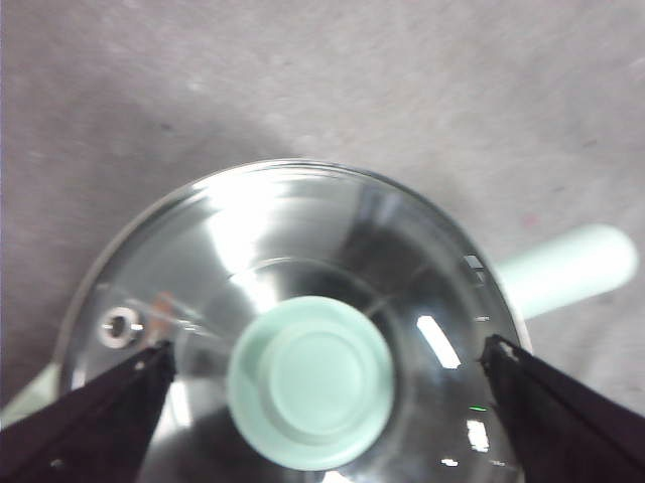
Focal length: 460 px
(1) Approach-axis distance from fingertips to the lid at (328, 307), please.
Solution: Looks like 9 millimetres.
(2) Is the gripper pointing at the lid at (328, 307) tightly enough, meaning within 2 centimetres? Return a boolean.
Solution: true
